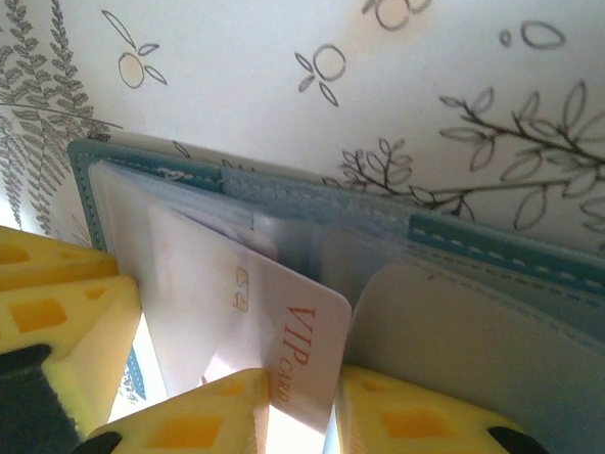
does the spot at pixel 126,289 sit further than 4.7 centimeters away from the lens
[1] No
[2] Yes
2

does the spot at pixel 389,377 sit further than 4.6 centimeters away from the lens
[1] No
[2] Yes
2

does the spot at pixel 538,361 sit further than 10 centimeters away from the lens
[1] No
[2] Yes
1

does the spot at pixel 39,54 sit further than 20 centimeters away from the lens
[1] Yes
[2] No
2

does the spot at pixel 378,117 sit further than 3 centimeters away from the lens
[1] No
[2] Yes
2

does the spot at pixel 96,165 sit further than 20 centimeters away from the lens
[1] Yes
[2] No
2

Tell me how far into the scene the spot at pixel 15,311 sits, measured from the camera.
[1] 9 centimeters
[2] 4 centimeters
1

